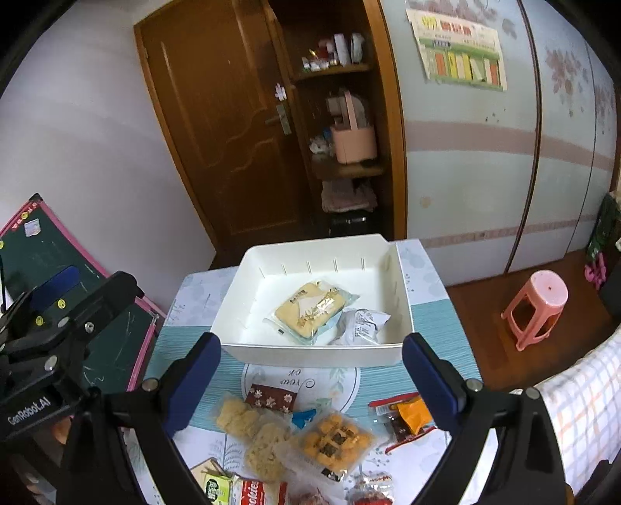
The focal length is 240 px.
Taking the orange cracker tray seen at (336, 437) as the closer one, how much farther is the silvery white packet seen at (361, 321), in m? No need to be exact. Tell me briefly. -> 0.12 m more distance.
In terms of distance to the camera, which is greater: the yellow biscuit packet seen at (311, 309) or the surface at (391, 420)? Answer in a sentence. -> I'd go with the yellow biscuit packet seen at (311, 309).
What's the z-distance of the surface at (380, 458) from the camera, in m? No need to be exact. Tell me briefly. -> 0.24 m from the camera.
Measure how far the white bin seen at (241, 303) and the yellow biscuit packet seen at (311, 309) are from each other. Give it in m. No need to be exact. Tell me briefly. -> roughly 0.15 m
Determine the distance from the orange cracker tray seen at (336, 437) to the surface at (365, 126). Give it in m. No need to be exact. Answer in a sentence. -> It's about 1.00 m.
Find the distance between the silvery white packet seen at (361, 321) and the surface at (391, 420). Give it in m. No need to be exact. Tell me briefly. -> 0.16 m
The brown flowered packet seen at (272, 396) is how far from the camera, in m? No need to be exact. Tell me briefly. -> 0.33 m, roughly.
